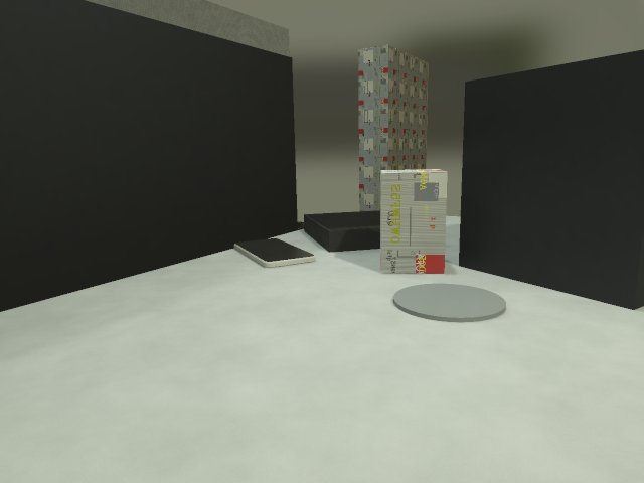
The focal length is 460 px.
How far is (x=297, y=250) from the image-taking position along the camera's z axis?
64.8 centimetres

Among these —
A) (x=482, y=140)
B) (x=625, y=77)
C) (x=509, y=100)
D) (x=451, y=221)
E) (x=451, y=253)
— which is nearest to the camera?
(x=625, y=77)

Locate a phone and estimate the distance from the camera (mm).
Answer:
[274, 253], 632 mm

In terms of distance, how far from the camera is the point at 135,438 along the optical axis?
9.35 inches

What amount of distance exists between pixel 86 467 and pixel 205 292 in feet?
0.906

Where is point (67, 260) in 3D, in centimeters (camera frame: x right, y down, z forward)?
(-39.2, 2.9, 70.6)

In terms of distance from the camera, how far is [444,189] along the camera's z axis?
51.9 cm

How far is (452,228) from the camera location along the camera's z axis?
83.9cm

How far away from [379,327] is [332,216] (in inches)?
19.26

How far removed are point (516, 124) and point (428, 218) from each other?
5.34 inches

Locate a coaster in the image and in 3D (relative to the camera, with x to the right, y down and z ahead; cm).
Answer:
(450, 302), at (11.9, 5.7, 42.4)

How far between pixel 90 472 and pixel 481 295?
0.353 metres

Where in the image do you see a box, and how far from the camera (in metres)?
[413, 220], 0.530 metres

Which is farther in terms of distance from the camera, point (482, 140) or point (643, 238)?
point (482, 140)

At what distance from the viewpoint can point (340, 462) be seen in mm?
215

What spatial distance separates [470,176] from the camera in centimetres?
54.0

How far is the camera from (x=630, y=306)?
407mm

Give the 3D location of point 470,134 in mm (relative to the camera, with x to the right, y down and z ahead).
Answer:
(173, -125, 533)

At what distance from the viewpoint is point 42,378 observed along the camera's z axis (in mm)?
304

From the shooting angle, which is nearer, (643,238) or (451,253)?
(643,238)
